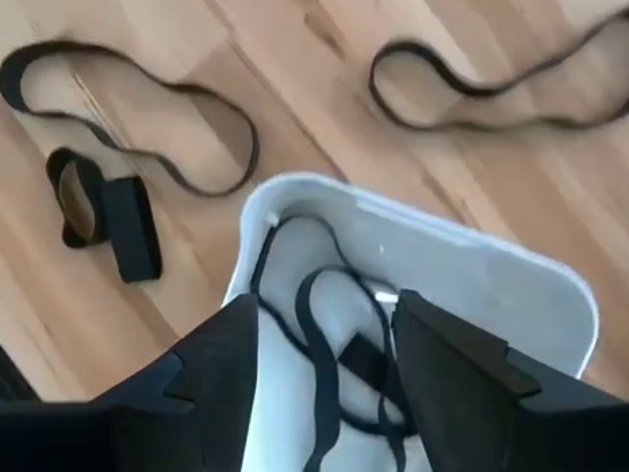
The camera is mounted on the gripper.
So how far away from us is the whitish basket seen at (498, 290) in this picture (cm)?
24.4 cm

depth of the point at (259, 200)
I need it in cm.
17.2 cm

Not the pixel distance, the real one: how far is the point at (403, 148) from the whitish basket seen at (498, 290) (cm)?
9.3 cm

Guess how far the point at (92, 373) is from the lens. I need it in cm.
25.5 cm

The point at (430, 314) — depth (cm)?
9.0 cm

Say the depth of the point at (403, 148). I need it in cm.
24.0 cm

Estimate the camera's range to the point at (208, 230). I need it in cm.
24.6 cm

